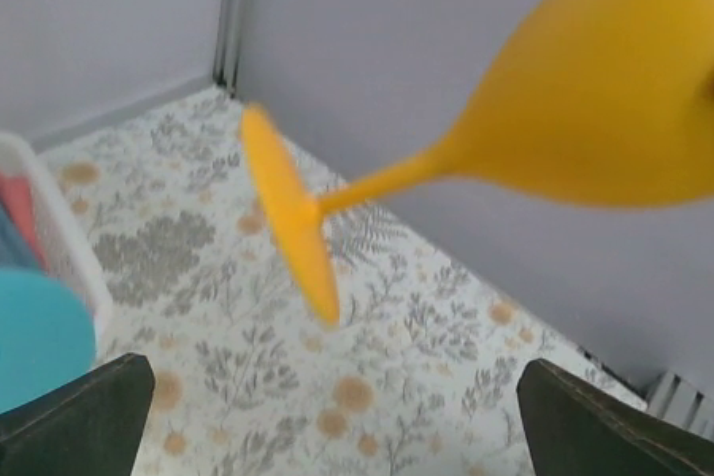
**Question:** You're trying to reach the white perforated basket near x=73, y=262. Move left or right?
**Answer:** Left.

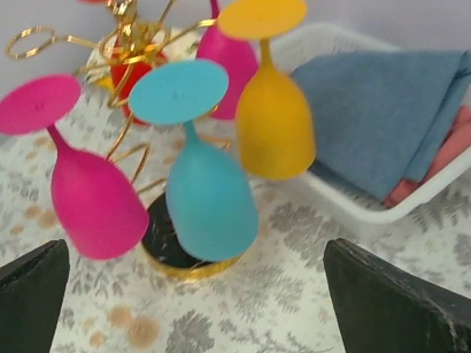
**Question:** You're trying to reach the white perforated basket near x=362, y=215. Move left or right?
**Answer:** Right.

